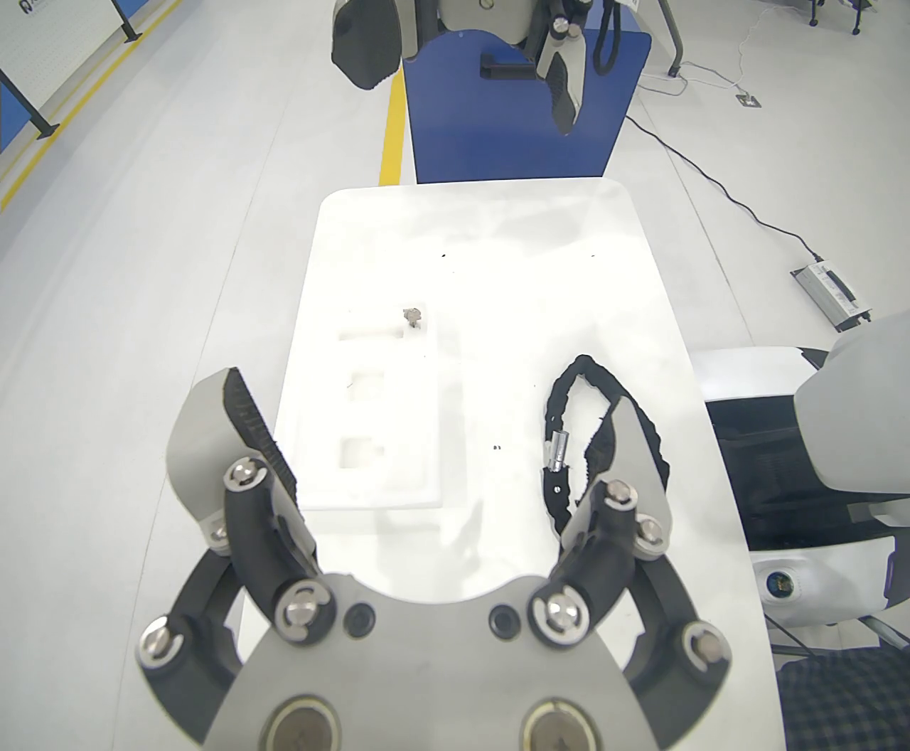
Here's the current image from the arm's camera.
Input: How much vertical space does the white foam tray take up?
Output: 3.8 cm
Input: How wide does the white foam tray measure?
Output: 17.9 cm
